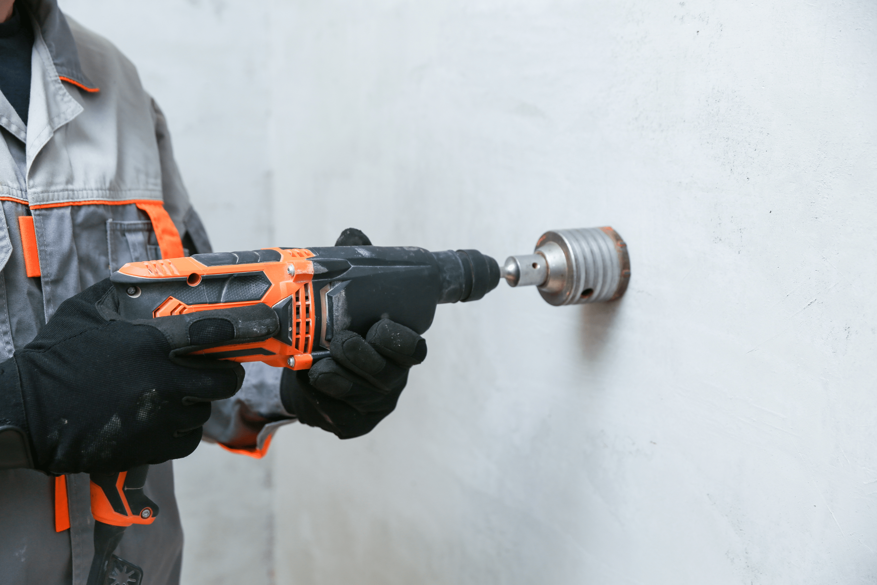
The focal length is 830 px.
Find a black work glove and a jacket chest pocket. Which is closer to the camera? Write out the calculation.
Black work glove: pixel (354, 380), depth ≈ 76.5 cm
Jacket chest pocket: pixel (131, 242), depth ≈ 86.1 cm
Comparison: 76.5 < 86.1
Closer to the camera: black work glove
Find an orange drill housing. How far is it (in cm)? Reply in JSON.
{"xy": [278, 290], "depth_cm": 71.8}
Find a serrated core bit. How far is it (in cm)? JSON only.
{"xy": [573, 266], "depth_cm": 75.2}
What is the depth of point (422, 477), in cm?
117.8
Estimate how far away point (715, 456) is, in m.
0.699
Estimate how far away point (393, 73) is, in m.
1.139
